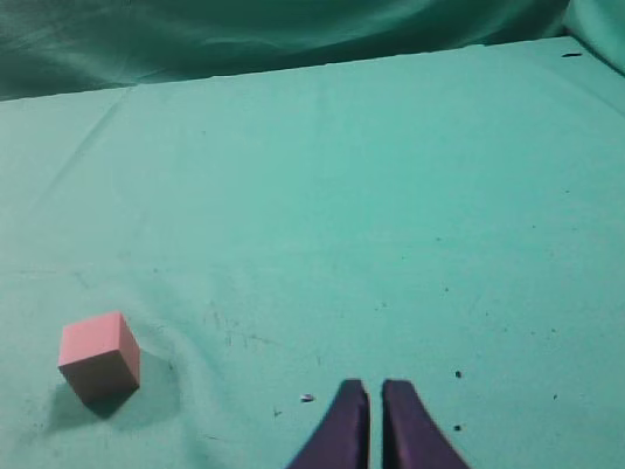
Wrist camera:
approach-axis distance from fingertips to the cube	147 millimetres
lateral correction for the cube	Left: 132 millimetres
